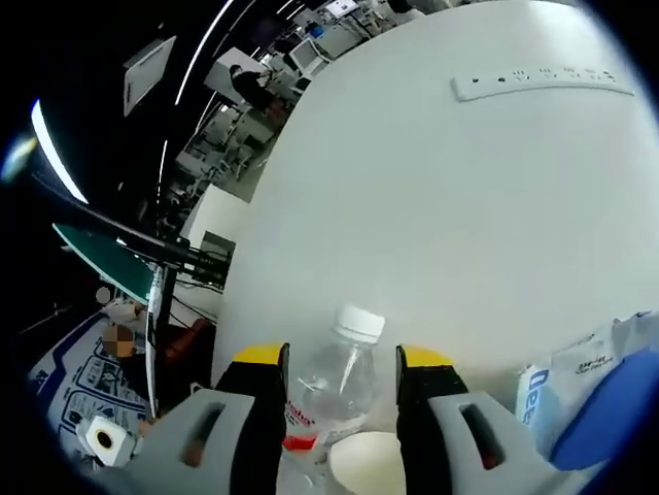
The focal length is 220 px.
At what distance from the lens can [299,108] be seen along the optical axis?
0.538 meters

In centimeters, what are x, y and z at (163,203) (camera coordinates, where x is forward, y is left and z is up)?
(364.1, 402.5, 107.0)

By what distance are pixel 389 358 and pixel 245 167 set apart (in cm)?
468.9

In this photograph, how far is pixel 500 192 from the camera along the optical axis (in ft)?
0.402

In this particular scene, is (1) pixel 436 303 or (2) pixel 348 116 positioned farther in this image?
(2) pixel 348 116

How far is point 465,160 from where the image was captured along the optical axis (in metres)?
0.150

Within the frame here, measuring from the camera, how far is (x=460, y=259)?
132 mm

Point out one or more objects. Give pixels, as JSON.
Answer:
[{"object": "white power strip", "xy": [541, 81]}, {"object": "clear plastic water bottle", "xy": [335, 377]}]

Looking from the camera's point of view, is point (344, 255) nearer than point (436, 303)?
No

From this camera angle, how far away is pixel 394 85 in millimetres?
259

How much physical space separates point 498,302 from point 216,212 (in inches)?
72.87

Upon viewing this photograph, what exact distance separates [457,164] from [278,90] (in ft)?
11.360

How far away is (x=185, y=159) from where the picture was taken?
3761mm

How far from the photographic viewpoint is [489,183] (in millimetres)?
131

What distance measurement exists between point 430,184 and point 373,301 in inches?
4.31

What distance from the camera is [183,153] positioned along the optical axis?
3682mm

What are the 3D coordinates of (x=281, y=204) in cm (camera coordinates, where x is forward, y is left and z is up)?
(34.0, 9.5, 7.5)

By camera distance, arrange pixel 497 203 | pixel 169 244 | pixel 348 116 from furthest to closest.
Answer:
pixel 169 244
pixel 348 116
pixel 497 203
